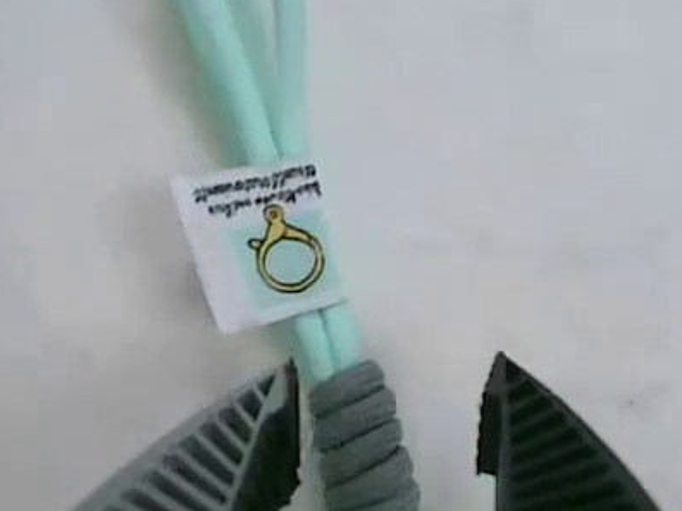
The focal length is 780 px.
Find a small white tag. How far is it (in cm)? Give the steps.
Location: (255, 222)
Opposite edges: (241, 167), (277, 319)
Apparent span = sqrt((277 - 241)^2 + (319 - 167)^2) = 156 px
Real span ≈ 2.9 cm
Depth = focal length * real span / apparent span = 780 * 2.9 / 156 = 14.5 cm
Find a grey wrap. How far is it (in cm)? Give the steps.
Location: (365, 465)
Opposite edges: (320, 474), (407, 453)
Apparent span = sqrt((407 - 320)^2 + (474 - 453)^2) = 89 px
Real span ≈ 1.6 cm
Depth = focal length * real span / apparent span = 780 * 1.6 / 89 = 14.0 cm
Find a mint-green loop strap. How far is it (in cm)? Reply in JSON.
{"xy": [259, 90], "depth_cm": 15.5}
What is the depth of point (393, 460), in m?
0.14
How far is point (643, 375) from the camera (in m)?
0.15
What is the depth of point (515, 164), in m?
0.15
